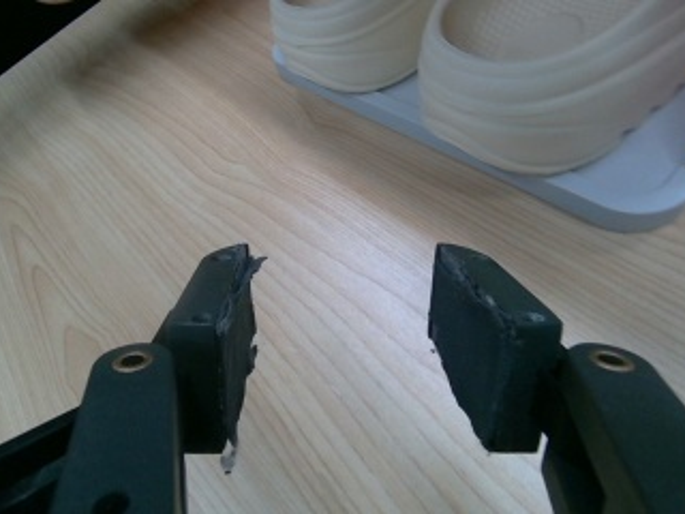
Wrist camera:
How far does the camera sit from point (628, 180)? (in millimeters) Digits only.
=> 190
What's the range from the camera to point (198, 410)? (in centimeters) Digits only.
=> 7.5
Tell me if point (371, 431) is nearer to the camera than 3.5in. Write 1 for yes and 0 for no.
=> 0
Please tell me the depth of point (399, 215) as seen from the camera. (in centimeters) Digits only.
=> 22.1
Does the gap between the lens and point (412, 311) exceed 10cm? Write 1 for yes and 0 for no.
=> 1
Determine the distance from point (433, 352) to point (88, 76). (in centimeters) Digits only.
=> 35.8
